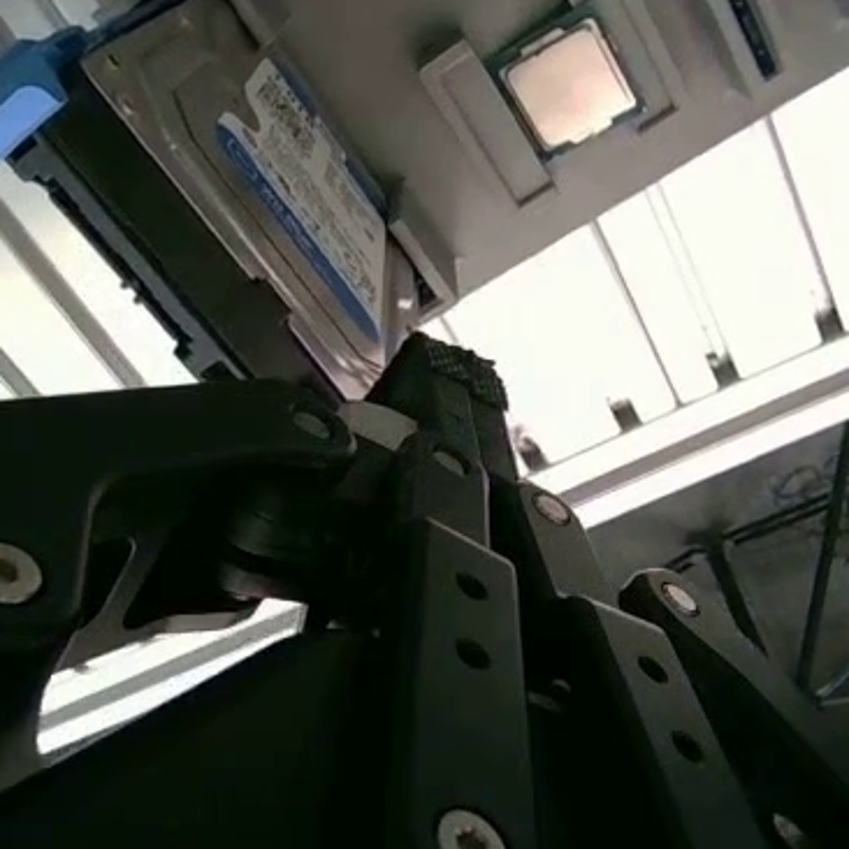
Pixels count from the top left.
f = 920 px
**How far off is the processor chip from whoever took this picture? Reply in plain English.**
Around 28 centimetres.

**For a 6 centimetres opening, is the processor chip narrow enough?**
yes

